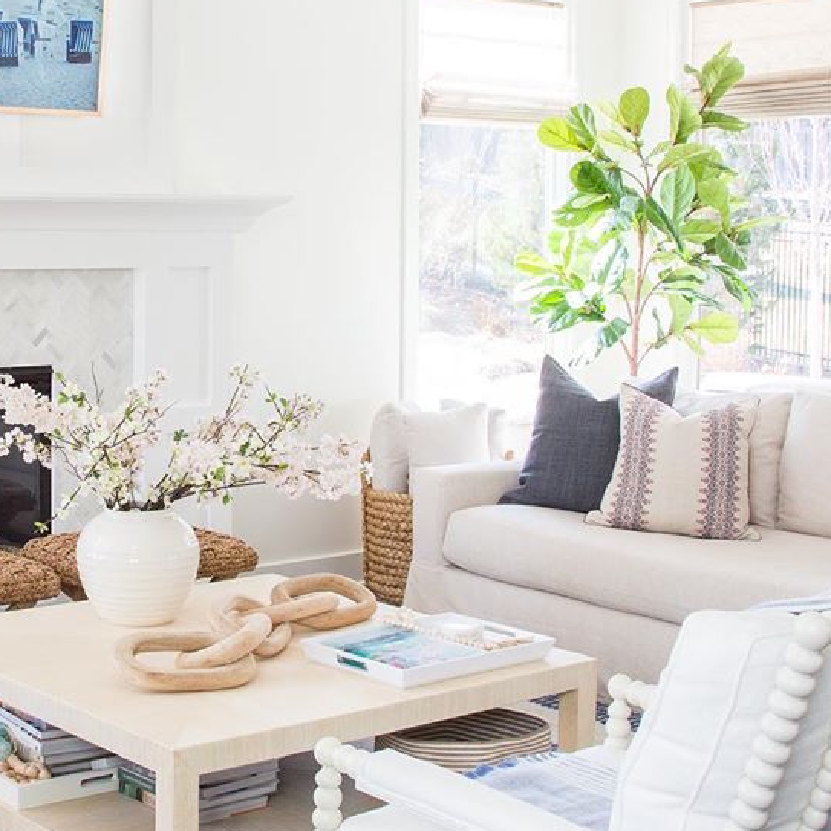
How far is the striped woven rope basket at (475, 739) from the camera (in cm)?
383.4
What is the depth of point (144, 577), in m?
3.914
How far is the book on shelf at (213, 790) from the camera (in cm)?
376.2
